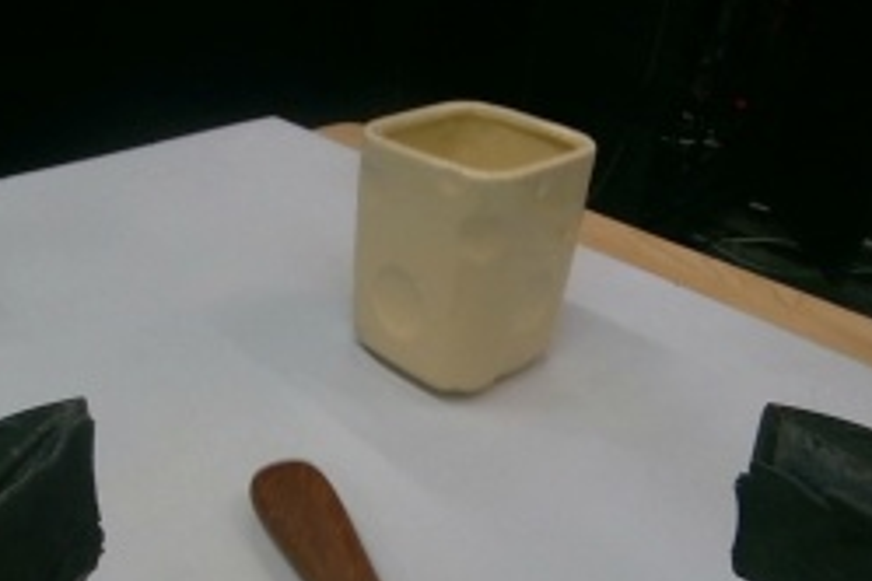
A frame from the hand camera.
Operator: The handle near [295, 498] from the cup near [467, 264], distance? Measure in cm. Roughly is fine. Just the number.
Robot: 12
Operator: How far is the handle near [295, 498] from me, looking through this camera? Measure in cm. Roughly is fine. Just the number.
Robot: 28
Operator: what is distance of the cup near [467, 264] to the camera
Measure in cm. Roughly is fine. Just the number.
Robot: 31
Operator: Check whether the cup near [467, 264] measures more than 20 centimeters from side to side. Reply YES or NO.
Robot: NO.
